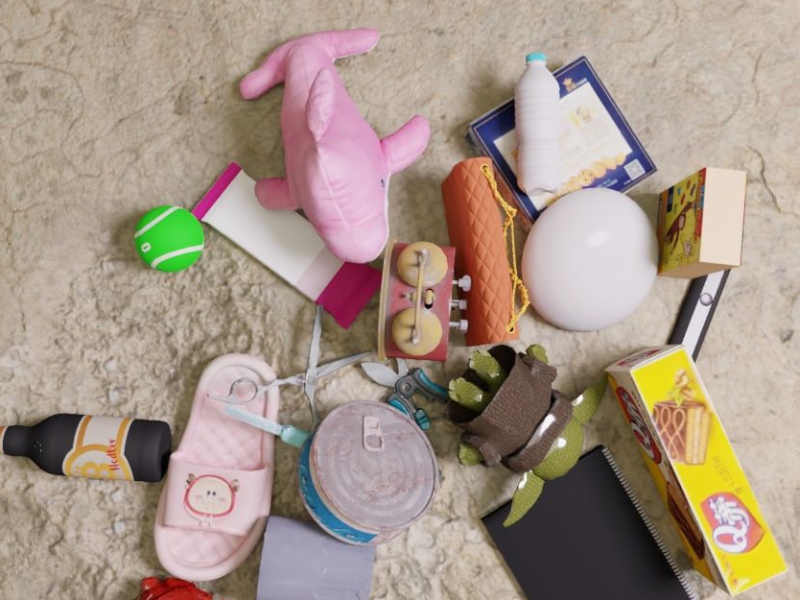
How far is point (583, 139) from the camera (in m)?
0.887
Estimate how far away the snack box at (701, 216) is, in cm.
87.0
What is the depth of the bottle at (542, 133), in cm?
86.3
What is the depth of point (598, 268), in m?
0.856
